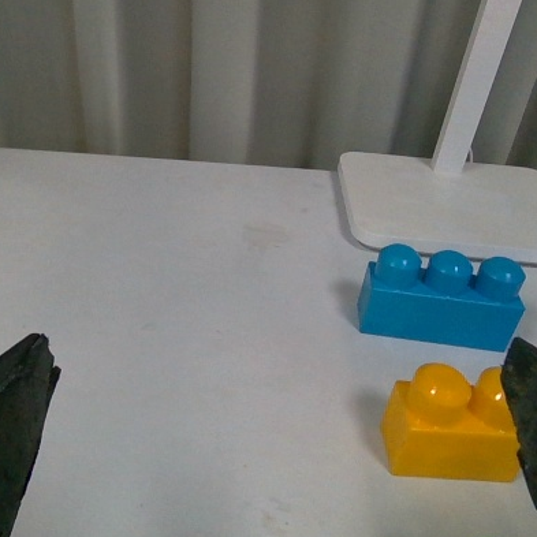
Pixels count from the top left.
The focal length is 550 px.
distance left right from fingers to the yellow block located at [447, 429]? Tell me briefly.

Estimate: 96 mm to the right.

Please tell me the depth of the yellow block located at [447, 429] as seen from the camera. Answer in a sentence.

Its depth is about 254 mm.

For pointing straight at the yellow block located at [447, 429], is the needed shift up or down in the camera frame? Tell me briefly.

Looks like down.

